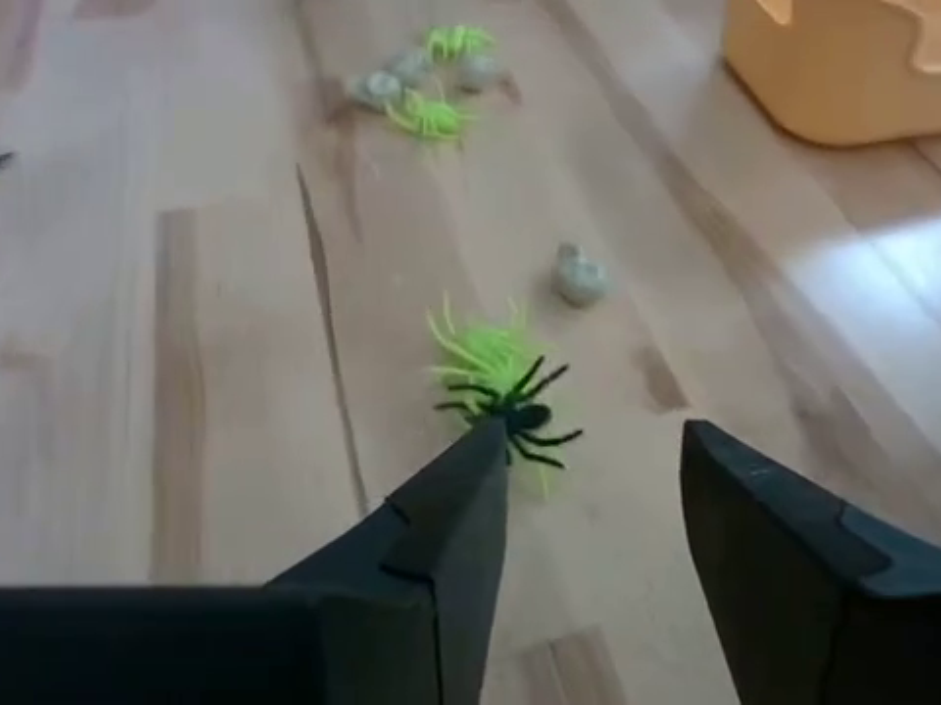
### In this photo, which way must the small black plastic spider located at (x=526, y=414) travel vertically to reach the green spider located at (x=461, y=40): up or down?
up

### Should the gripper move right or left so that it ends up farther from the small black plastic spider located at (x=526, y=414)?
right

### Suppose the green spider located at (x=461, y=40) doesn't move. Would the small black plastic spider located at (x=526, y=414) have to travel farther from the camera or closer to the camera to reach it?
farther

